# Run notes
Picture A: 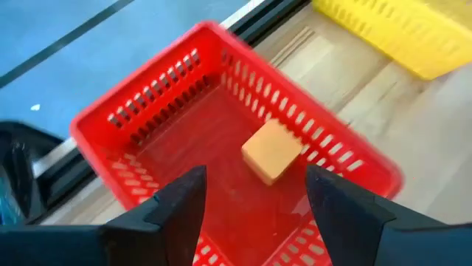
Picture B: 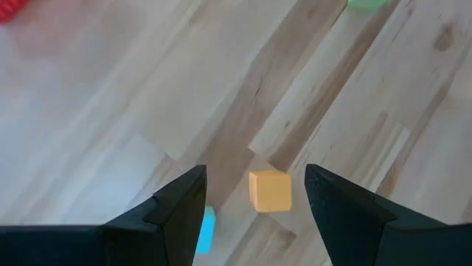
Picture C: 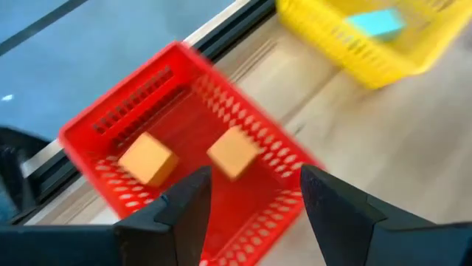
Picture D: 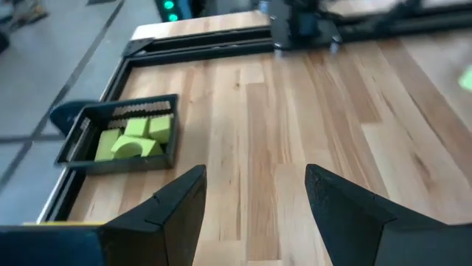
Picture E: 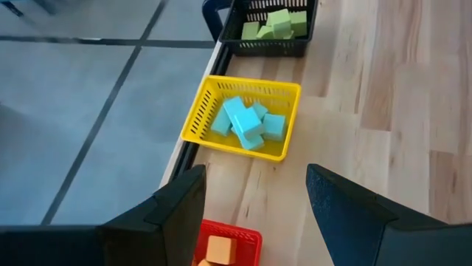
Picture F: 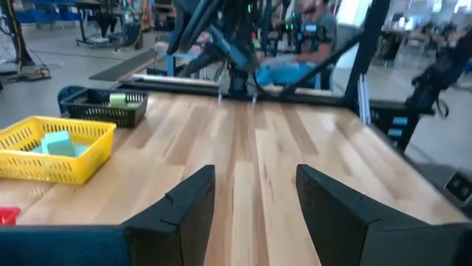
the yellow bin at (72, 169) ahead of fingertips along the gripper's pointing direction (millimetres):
199
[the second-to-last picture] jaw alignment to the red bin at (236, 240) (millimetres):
left: 12 / down: 183
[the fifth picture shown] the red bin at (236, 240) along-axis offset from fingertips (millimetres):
152
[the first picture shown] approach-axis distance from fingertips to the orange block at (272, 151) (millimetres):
42
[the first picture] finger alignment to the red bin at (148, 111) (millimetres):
left: 75 / up: 13
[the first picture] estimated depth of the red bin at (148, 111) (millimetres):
173
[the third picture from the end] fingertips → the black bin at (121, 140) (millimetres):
292
